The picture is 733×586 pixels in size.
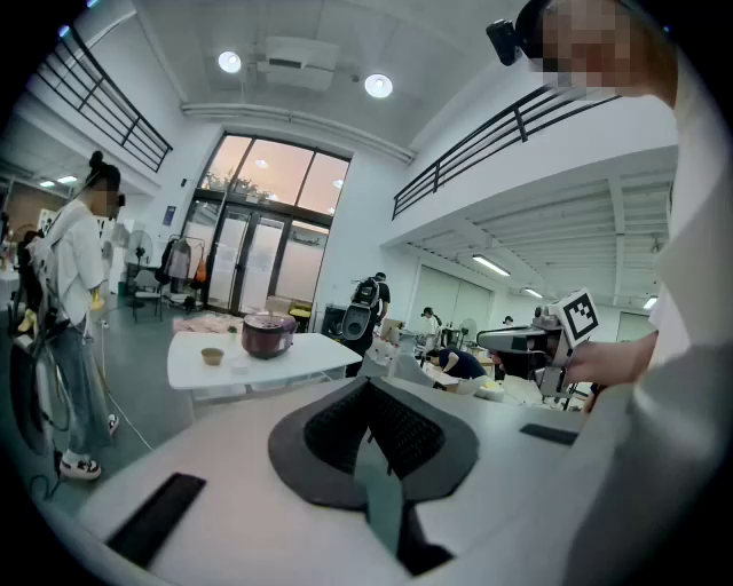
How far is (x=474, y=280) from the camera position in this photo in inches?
190.82

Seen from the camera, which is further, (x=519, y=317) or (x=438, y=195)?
(x=519, y=317)

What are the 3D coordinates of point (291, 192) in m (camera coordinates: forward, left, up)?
(3.381, 1.709, 2.218)

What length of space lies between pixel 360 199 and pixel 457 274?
3287mm

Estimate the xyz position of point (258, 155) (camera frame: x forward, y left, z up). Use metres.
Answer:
(3.028, 2.574, 3.218)

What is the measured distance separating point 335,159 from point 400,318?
167.23 inches

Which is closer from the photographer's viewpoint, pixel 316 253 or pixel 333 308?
pixel 333 308

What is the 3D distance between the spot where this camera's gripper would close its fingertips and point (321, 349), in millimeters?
1236

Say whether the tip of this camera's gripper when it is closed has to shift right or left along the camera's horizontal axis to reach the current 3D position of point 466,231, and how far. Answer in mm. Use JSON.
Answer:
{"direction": "right", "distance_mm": 1419}

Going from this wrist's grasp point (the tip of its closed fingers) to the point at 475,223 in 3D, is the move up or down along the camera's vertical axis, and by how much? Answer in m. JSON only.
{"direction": "up", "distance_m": 1.085}

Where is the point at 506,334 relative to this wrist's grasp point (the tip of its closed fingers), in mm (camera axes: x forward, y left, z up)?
(106, -200, -11)

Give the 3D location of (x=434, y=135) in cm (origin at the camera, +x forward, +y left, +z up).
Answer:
(280.8, -141.2, 333.4)

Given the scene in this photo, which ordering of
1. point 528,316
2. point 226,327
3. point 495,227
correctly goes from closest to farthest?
1. point 495,227
2. point 226,327
3. point 528,316

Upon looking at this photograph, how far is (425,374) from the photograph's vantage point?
1.360m

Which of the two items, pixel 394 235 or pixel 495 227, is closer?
pixel 495 227

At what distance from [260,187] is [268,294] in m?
2.419

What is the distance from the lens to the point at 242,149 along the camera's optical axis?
2.867m

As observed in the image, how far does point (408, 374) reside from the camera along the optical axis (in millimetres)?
1355

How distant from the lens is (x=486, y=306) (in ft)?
16.768

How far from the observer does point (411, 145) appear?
10.759ft

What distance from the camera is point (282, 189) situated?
3.308 meters

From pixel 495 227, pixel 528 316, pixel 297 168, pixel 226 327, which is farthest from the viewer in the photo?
pixel 528 316

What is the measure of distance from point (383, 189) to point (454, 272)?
2.913 metres

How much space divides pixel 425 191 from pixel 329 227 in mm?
2154

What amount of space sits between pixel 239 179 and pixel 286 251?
2.074 meters

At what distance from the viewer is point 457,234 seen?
108.34 inches

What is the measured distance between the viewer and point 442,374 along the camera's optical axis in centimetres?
171.6
